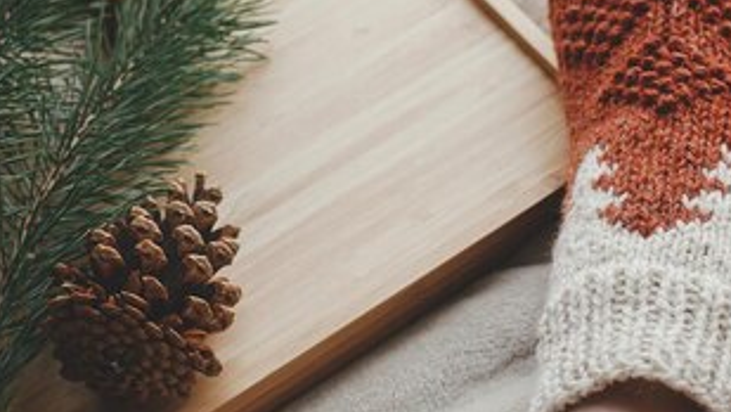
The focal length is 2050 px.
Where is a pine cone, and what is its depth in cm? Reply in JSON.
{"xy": [147, 297], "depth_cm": 71.0}
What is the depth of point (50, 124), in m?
0.74
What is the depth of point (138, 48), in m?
0.76
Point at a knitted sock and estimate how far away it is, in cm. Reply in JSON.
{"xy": [670, 107], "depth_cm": 77.9}
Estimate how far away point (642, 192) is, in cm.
75.3
